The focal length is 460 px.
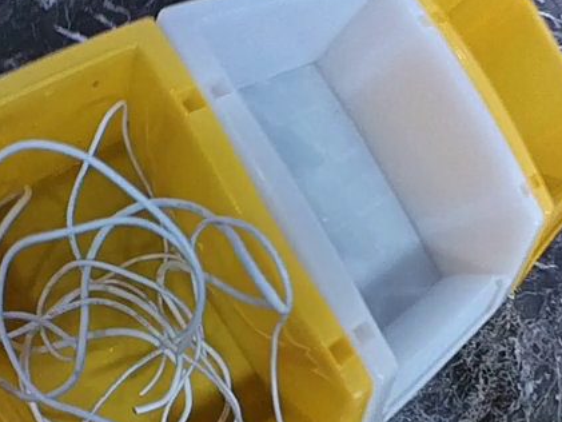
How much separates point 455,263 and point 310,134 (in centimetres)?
10.6

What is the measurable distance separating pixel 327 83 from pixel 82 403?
20.7cm

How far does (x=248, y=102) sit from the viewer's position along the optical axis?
0.232 meters

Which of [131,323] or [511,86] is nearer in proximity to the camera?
[131,323]

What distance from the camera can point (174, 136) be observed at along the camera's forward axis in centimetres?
14.5

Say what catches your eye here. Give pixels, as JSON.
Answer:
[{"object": "white cable", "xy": [103, 307]}]

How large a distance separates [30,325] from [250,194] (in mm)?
104

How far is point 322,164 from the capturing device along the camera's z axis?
0.239 meters

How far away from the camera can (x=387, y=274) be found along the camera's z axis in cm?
23.9

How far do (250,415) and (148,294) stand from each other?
70 millimetres

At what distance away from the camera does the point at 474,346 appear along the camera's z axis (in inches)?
10.01

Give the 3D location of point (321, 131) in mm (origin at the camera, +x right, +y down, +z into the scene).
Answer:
(22, -43, 245)

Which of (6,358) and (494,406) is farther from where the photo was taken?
(494,406)

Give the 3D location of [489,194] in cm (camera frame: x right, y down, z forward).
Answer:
(9.8, -0.9, 20.1)

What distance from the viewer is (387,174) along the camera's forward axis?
0.252 m

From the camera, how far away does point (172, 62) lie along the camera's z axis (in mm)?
137

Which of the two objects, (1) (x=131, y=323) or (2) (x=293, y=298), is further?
(1) (x=131, y=323)

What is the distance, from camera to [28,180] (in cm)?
17.2
